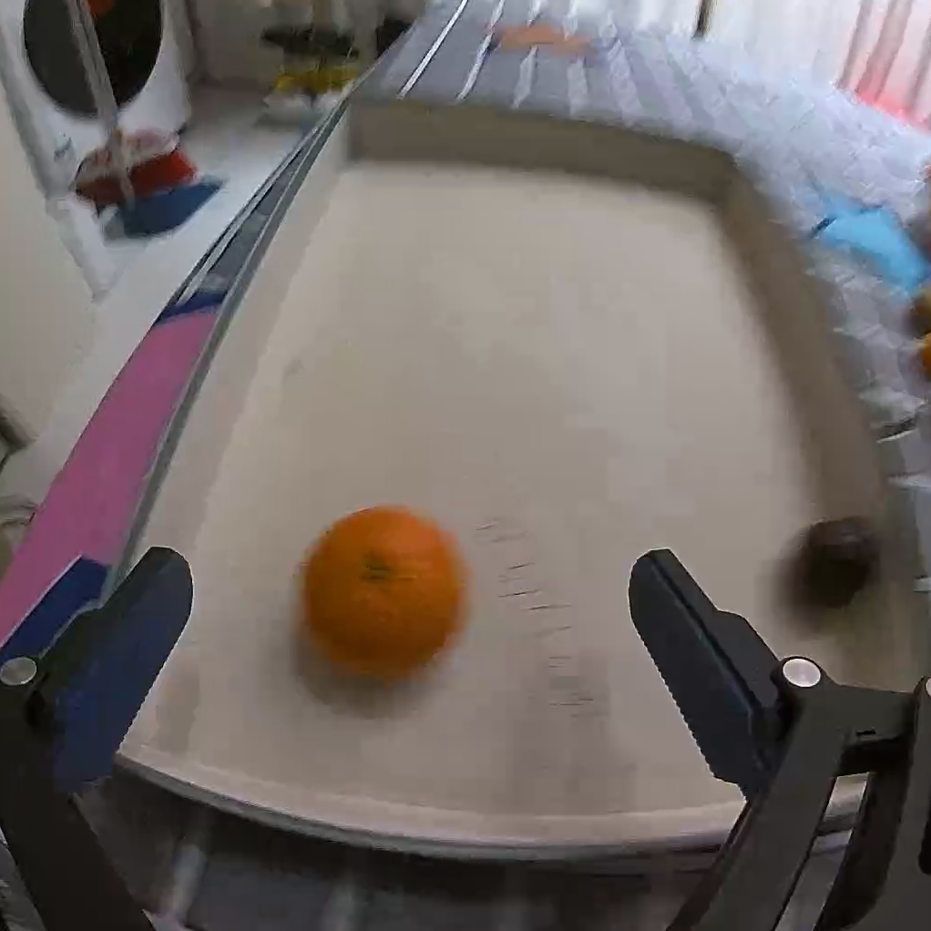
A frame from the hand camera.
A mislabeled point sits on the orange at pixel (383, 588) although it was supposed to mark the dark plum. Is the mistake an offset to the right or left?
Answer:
left
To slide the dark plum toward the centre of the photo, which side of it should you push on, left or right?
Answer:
right
